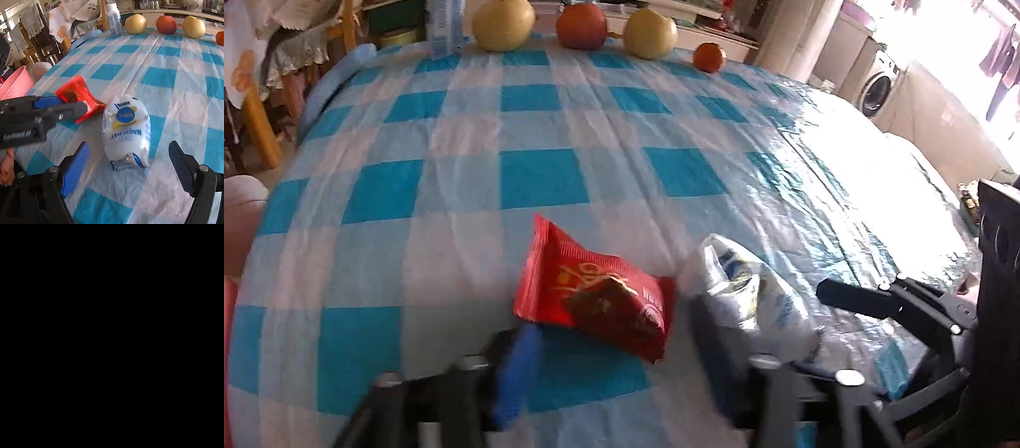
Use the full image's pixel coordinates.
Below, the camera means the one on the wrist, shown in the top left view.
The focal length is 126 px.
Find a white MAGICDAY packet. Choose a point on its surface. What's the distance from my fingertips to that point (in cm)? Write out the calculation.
Where the fingertips would meet: pixel (131, 145), depth ≈ 12.9 cm
White MAGICDAY packet: pixel (126, 132), depth ≈ 12.5 cm
Ahead = object depth - fingertip depth = 12.5 - 12.9 = -0.4 cm
Right of the fingertips ≈ -0.5 cm
Down from the fingertips ≈ -1.4 cm
Total distance = sqrt(ahead^2 + right^2 + down^2) = sqrt((-0.4)^2 + (-0.5)^2 + (-1.4)^2) = 1.5 cm
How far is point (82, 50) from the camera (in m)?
0.374
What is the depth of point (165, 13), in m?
1.011
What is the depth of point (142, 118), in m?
0.137
